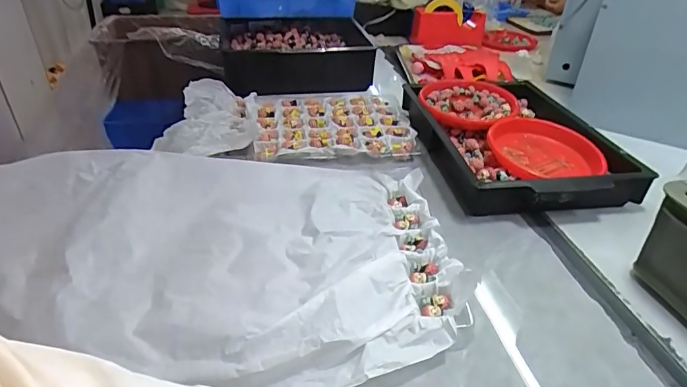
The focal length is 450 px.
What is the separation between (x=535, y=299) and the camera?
0.514m

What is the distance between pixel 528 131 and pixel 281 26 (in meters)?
0.826

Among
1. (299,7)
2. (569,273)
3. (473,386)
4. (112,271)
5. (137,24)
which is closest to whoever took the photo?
(473,386)

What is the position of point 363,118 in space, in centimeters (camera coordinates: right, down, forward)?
(3.8, -14.3, 85.1)

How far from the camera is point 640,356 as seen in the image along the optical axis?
447 mm

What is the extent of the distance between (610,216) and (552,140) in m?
0.164

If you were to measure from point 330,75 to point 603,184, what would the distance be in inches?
23.49

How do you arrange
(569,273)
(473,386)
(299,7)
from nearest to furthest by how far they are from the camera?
(473,386)
(569,273)
(299,7)

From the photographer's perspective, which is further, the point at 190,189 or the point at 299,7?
the point at 299,7

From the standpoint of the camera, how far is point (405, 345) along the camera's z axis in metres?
0.426

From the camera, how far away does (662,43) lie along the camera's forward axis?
802 millimetres

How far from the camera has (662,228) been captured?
0.507 m

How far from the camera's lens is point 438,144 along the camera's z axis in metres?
0.767

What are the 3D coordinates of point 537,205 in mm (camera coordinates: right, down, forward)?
(278, 18, 640)

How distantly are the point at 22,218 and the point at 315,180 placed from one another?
14.11 inches

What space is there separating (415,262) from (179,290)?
0.860 feet

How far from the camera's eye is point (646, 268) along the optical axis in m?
0.536

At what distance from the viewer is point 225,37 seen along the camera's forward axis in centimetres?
139.9

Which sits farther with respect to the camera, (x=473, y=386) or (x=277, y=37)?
(x=277, y=37)

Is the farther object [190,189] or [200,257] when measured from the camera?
[190,189]

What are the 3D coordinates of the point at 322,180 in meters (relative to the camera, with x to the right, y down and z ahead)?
(-0.030, -0.019, 0.647)

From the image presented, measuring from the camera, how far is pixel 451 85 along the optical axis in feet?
2.928

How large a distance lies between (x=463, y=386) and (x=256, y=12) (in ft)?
3.712
